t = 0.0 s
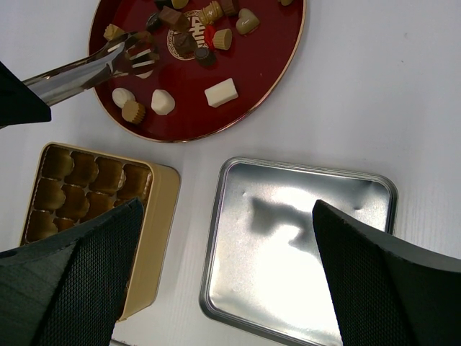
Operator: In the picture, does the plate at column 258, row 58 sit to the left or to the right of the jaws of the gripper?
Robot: right
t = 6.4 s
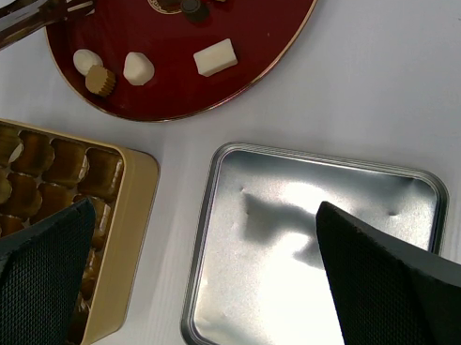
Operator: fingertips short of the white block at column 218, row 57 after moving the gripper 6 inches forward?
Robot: Yes.
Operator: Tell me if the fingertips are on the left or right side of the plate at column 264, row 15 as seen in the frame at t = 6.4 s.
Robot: left
